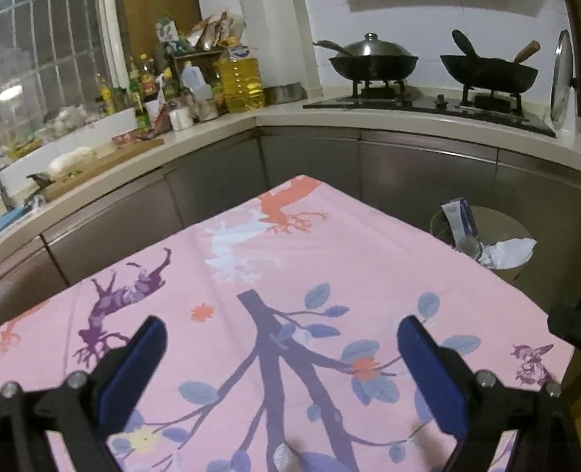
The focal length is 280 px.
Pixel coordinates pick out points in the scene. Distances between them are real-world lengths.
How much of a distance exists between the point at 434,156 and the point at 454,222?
21.8 centimetres

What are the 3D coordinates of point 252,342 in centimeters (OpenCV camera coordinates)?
(-3.9, 11.3, 28.2)

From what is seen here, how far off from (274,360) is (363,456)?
0.424ft

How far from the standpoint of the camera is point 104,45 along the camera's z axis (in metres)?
0.856

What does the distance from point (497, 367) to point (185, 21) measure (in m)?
1.650

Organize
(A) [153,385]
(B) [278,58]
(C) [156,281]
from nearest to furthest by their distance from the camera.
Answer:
(A) [153,385] < (C) [156,281] < (B) [278,58]

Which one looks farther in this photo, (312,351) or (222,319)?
(222,319)

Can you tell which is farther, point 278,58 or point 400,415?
point 278,58

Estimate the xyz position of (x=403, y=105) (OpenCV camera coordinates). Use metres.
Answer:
(0.311, -0.358, 0.670)

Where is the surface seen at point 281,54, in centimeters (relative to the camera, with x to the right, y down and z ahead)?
(-3.7, -86.5, 114.7)

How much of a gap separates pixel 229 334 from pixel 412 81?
1.150 metres

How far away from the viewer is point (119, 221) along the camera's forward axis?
62.6 cm

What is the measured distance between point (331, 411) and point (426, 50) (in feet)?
3.928

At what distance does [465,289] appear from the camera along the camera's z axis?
0.293 metres

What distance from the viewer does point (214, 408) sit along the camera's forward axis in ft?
0.722

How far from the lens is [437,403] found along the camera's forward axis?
7.0 cm

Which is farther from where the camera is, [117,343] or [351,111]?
[351,111]

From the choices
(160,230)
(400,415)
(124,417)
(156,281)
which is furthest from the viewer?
(160,230)

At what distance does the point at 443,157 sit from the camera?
0.585 metres

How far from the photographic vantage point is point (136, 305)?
1.148 ft

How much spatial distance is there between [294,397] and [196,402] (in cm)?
9.5

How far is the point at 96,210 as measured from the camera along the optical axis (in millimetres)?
568

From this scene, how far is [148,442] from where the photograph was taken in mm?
188
